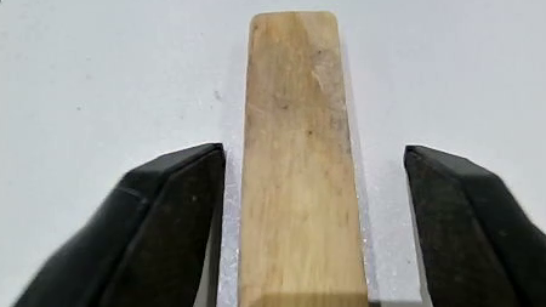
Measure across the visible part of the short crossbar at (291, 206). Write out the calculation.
True span ≈ 2.7 cm
Edge pixels: (242, 206), (358, 206)
Span in the image = 358 - 242 = 116 px
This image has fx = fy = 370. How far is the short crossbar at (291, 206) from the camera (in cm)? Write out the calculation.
Distance from the camera = focal length × true span / span in the image = 370 × 2.7 / 116 = 8.6 cm
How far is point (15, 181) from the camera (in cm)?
10.2
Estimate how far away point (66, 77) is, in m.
0.116
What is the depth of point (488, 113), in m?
0.115
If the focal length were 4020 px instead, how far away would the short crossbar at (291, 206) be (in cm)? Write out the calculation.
Distance from the camera = focal length × true span / span in the image = 4020 × 2.7 / 116 = 93.6 cm
